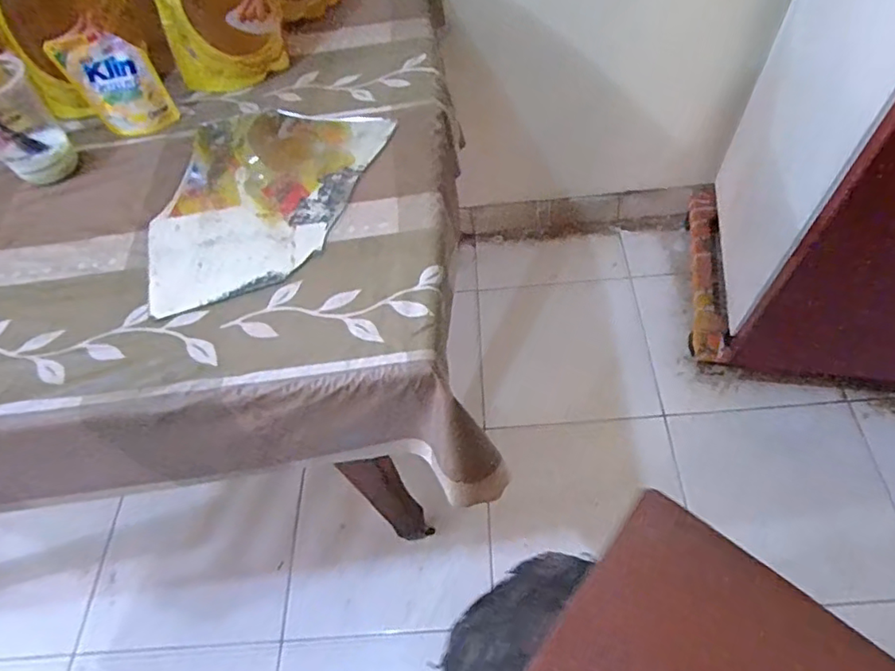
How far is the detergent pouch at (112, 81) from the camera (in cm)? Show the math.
Opposite edges: (76, 30), (160, 131)
Real span ≈ 15.5 cm
Span in pixels = √((160 - 76)² + (131 - 30)²) = 131 px
Focal length ≈ 580 px
Depth = focal length · real span / span in pixels = 580 · 15.5 / 131 = 68.6 cm
